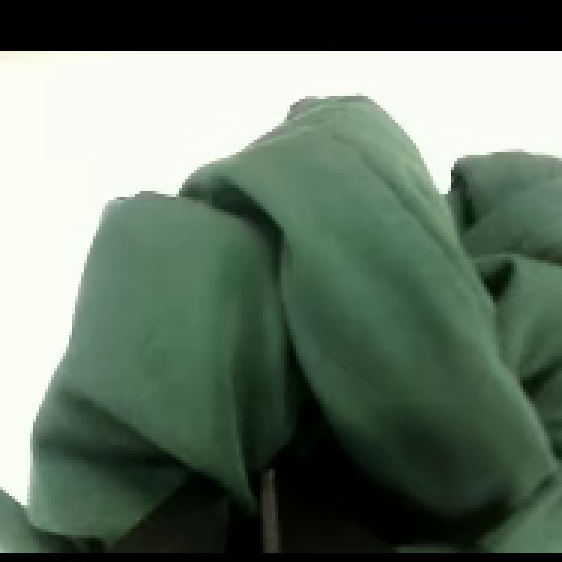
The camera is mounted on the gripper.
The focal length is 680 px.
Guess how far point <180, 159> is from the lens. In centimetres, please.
43.4
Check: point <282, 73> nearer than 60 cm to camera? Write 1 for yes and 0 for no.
1
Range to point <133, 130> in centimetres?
43.2
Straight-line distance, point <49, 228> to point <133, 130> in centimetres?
8.1
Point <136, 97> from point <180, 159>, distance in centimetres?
5.4
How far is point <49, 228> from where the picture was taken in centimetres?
43.0
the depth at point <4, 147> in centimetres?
44.1
